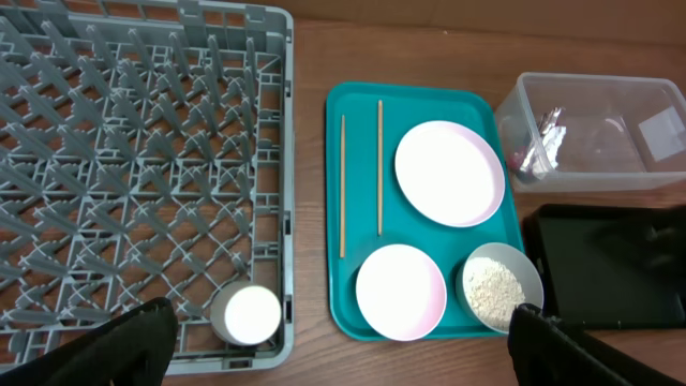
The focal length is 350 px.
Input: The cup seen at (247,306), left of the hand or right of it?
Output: It's left for the cup seen at (247,306).
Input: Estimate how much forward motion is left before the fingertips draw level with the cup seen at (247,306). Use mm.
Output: That'd be 193 millimetres.
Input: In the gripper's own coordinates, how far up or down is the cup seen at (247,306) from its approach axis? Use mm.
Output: Move 182 millimetres down.
